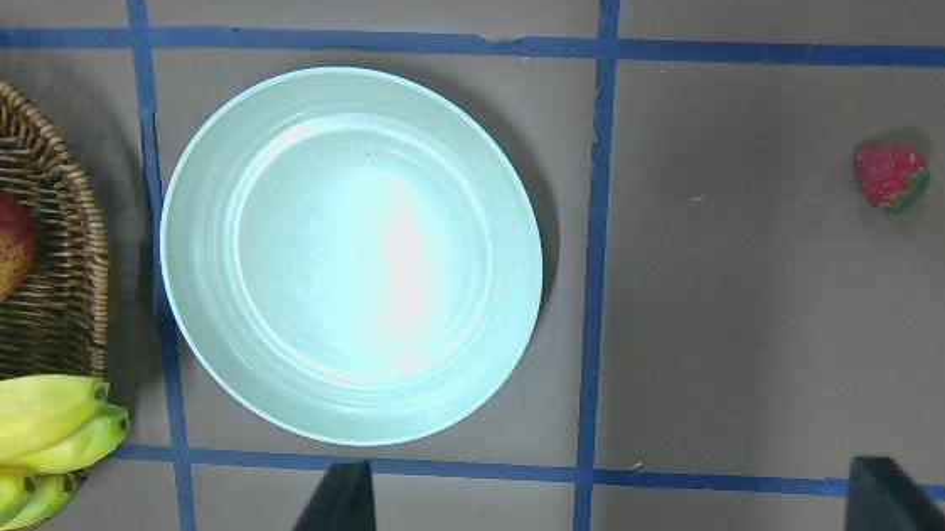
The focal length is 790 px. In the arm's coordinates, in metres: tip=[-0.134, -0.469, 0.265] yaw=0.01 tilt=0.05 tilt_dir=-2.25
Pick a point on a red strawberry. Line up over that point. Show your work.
Red strawberry: pixel (893, 171)
Going straight down, the gripper lands at: (601, 237)
Gap right in the picture ≈ 0.137 m
Gap up in the picture ≈ 0.035 m
Picture right, in the arm's axes = (cos(yaw), sin(yaw)) = (cos(0.01), sin(0.01)) = (1.000, 0.010)
Picture up, in the arm's axes = (-sin(yaw), cos(yaw)) = (-0.010, 1.000)
Move = gap right · picture right + gap up · picture up = 0.137 · (1.000, 0.010) + 0.035 · (-0.010, 1.000) = (0.137, 0.036) m
Goal = tip + move = (-0.134, -0.469) + (0.137, 0.036) = (0.003, -0.433) m
Length of the move = √(0.137² + 0.036²) = 0.142 m
Lined up to begin with (within 0.02 m)? 0.142 ≥ 0.02, so no
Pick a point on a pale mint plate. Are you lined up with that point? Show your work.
Pale mint plate: pixel (354, 255)
Going straight down, the gripper lands at: (601, 237)
Gap right in the picture ≈ -0.131 m
Gap up in the picture ≈ -0.007 m
Picture right, in the arm's axes = (cos(yaw), sin(yaw)) = (cos(0.01), sin(0.01)) = (1.000, 0.010)
Picture up, in the arm's axes = (-sin(yaw), cos(yaw)) = (-0.010, 1.000)
Move = gap right · picture right + gap up · picture up = -0.131 · (1.000, 0.010) + (-0.007) · (-0.010, 1.000) = (-0.131, -0.008) m
Goal = tip + move = (-0.134, -0.469) + (-0.131, -0.008) = (-0.265, -0.477) m
Length of the move = √((-0.131)² + (-0.008)²) = 0.131 m
Lined up (within 0.02 m)? 0.131 ≥ 0.02, so no
